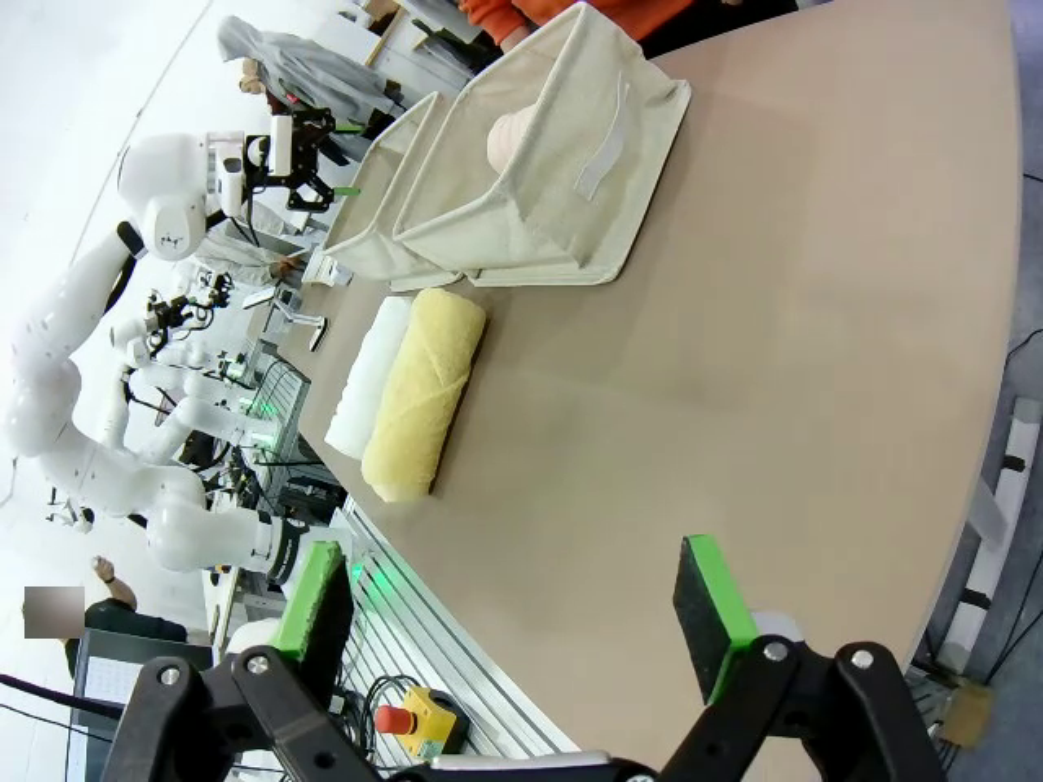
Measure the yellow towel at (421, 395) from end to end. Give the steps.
Real size ≈ 22.1 cm
Edge pixels: (386, 501), (455, 295)
Size in the image = sqrt((455 - 386)^2 + (501 - 295)^2) = 217 px
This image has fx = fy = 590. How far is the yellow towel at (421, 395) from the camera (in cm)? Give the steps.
Distance = focal length * real size / size in the image = 590 * 22.1 / 217 = 60.1 cm
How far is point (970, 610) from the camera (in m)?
0.746
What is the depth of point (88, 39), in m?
2.909
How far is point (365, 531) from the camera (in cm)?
106.6
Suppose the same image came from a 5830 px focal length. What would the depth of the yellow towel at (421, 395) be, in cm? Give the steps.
Distance = focal length * real size / size in the image = 5830 * 22.1 / 217 = 593.7 cm
